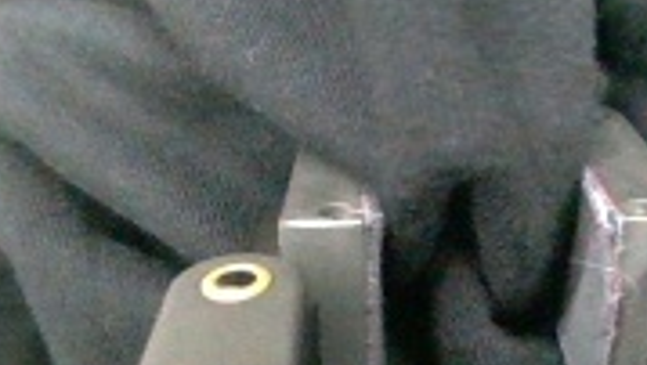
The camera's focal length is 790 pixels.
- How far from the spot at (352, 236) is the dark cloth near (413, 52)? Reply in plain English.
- Estimated: 0.023 metres.
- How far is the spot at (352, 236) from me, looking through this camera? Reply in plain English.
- Around 0.084 metres.
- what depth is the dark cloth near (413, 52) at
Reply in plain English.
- The depth is 0.090 metres.
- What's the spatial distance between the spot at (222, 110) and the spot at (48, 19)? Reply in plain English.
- Around 0.030 metres.
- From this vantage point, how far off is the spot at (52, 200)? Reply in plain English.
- 0.118 metres, roughly.
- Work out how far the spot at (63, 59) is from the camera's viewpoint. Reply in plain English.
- Estimated at 0.118 metres.
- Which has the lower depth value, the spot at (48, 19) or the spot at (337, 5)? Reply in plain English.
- That would be the spot at (337, 5).
